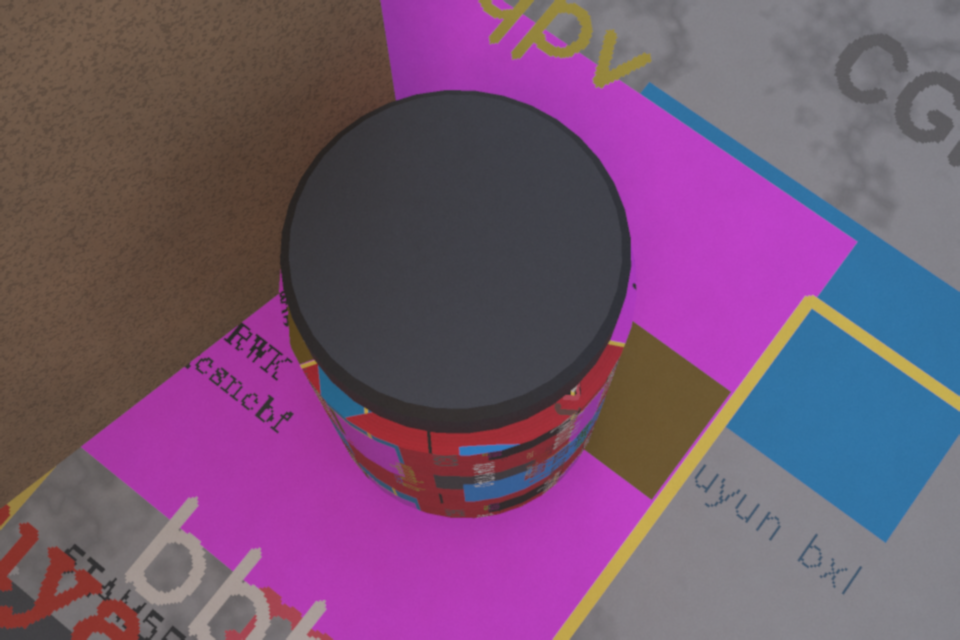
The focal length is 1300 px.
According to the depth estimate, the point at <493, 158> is 0.252 m from the camera.
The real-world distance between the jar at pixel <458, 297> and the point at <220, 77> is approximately 0.064 m.
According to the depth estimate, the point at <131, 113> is 0.241 m from the camera.
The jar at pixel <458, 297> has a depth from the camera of 0.244 m.
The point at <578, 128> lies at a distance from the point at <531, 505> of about 0.111 m.
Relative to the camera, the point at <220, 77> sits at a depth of 0.252 m.
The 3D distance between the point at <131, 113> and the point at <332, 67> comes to 0.054 m.
